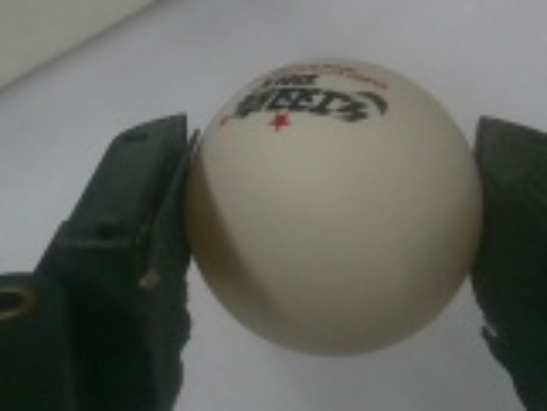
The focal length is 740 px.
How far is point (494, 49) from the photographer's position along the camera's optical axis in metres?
0.283

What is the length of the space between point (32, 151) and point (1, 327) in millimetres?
209

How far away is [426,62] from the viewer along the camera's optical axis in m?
0.281

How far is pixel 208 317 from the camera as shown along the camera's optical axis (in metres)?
0.243

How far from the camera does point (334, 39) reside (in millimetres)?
283

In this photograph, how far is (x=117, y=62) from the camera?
0.908 feet

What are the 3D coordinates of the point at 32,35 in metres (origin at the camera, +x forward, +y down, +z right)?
(0.250, -0.059, -0.084)

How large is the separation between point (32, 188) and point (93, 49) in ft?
0.196

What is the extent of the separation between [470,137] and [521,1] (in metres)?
0.067

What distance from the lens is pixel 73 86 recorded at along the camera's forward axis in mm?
272

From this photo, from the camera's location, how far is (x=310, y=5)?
289 mm

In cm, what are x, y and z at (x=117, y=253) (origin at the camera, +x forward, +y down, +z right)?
(7.3, 0.5, -1.5)

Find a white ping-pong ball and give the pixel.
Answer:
(334, 208)

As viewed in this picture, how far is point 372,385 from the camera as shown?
23.7 centimetres
